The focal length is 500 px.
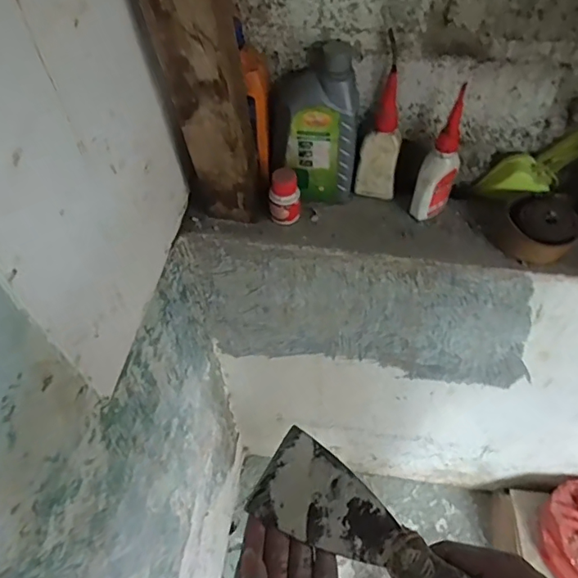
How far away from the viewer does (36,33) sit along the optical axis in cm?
35.4

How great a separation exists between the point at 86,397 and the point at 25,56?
31.0 cm

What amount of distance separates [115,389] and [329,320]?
1.170ft

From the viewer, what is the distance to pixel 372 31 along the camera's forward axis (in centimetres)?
57.5

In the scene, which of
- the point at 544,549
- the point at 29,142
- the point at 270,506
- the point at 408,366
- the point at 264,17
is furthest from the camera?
the point at 544,549

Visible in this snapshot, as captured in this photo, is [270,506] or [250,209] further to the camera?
[250,209]

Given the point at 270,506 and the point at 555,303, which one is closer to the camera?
the point at 270,506

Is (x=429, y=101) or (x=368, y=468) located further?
(x=368, y=468)

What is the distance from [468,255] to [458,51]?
248 millimetres

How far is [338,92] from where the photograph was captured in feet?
1.935

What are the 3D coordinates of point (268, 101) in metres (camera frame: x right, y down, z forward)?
(-0.026, -0.242, 0.651)

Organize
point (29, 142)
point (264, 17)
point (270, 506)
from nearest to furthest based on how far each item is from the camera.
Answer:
point (270, 506) → point (29, 142) → point (264, 17)

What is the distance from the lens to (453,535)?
4.198 ft

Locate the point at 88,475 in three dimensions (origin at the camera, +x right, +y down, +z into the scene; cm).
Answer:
(-20.9, 19.4, 52.3)

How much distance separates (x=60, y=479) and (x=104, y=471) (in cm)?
9.3

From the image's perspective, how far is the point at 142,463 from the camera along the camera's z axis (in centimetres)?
66.3

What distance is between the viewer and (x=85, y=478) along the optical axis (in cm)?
52.0

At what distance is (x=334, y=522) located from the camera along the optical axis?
0.324m

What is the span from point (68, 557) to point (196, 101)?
0.484 metres

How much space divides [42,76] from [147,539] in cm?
62.0

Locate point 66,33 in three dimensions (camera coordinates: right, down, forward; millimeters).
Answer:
(-171, -197, 388)

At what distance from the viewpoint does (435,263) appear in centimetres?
65.5

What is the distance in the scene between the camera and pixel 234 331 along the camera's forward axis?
0.883 meters
